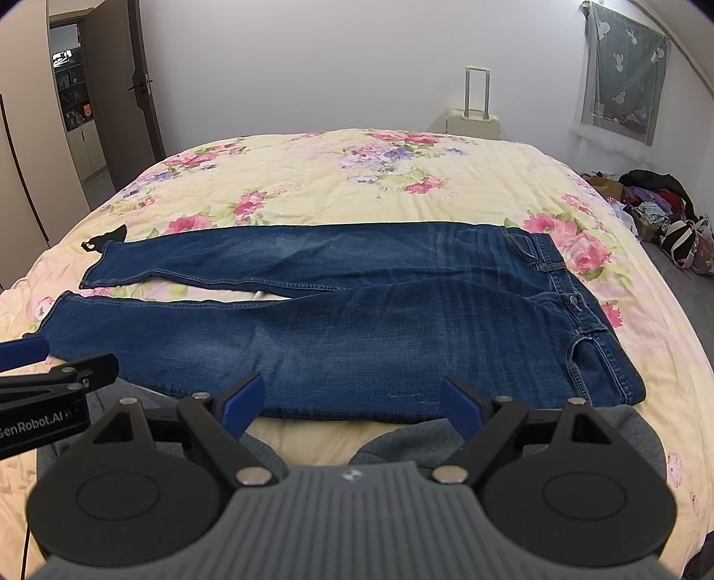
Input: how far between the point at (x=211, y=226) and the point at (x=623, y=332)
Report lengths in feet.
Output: 2.7 ft
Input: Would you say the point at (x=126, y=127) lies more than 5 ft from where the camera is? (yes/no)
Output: yes
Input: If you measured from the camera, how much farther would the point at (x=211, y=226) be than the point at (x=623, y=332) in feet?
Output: 1.0 ft
